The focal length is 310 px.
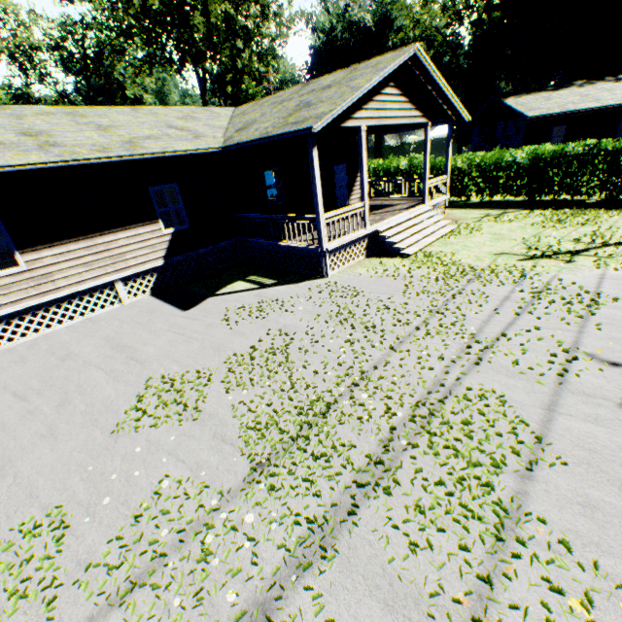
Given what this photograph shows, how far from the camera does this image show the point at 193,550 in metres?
3.50

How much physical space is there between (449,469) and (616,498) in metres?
1.70

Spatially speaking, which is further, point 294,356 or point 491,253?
point 491,253

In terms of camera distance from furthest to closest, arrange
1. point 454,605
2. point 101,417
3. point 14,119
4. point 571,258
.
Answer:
point 14,119 → point 571,258 → point 101,417 → point 454,605

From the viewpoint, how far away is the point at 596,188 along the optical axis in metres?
15.1

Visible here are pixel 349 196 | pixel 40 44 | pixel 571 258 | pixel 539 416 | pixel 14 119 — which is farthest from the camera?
pixel 40 44

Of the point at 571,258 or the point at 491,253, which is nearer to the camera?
the point at 571,258

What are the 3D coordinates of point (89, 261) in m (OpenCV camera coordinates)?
(-6.97, -1.55, 9.80)

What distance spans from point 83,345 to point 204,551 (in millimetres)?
7295

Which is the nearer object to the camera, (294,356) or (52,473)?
(52,473)

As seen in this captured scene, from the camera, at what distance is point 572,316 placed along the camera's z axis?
6.75 metres

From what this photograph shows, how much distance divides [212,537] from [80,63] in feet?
216

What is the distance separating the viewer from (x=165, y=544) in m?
3.59

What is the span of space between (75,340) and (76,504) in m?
6.01

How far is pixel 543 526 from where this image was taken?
3.29 meters

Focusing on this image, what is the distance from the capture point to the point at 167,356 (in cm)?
737

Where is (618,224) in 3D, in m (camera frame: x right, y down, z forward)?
(11.92, -3.37, 12.05)

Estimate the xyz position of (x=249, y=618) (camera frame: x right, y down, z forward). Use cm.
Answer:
(-58, 288, 292)

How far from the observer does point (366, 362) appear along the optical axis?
20.3 ft

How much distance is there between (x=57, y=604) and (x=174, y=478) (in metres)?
1.50

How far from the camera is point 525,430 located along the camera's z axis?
4363 mm

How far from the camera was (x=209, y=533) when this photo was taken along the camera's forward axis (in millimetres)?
3650

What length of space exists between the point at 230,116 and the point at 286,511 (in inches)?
677
